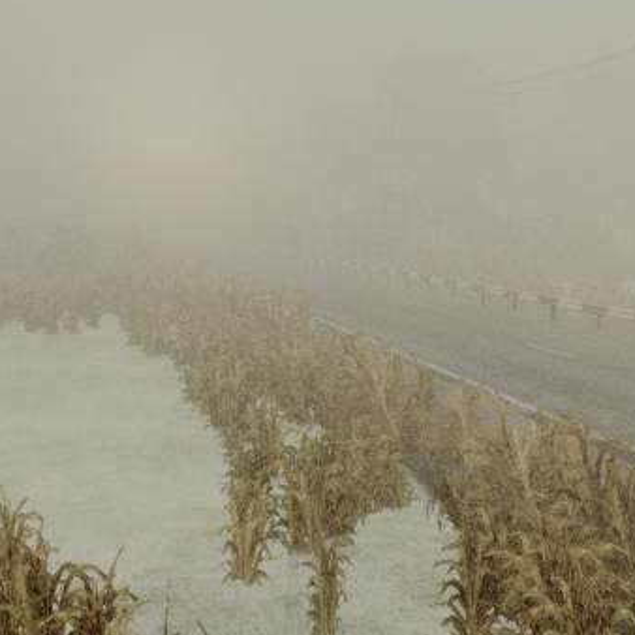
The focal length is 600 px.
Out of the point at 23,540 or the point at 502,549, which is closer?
the point at 23,540

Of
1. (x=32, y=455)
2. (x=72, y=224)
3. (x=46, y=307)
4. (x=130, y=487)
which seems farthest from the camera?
(x=72, y=224)

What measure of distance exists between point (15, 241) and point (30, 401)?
3232 cm

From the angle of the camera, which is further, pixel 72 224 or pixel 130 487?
pixel 72 224

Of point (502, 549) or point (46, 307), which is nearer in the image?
point (502, 549)

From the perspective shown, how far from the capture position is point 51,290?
26043mm

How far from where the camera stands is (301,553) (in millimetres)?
8611

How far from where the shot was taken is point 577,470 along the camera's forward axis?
25.0ft

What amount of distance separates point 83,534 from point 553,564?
23.5 feet

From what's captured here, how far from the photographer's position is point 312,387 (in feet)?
44.2

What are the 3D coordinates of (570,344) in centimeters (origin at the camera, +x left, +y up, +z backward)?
(-728, -72, -1838)

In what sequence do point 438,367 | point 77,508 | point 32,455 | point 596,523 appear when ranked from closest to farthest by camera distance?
point 596,523, point 77,508, point 32,455, point 438,367

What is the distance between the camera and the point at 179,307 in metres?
25.0

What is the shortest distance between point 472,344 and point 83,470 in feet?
37.8

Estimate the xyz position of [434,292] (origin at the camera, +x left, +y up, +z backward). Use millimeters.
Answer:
(-5788, 1388, -30921)

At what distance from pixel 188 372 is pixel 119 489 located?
3139 millimetres

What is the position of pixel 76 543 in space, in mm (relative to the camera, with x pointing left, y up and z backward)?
(3860, -3562, -9522)

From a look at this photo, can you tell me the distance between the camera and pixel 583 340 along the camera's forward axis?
18925 millimetres
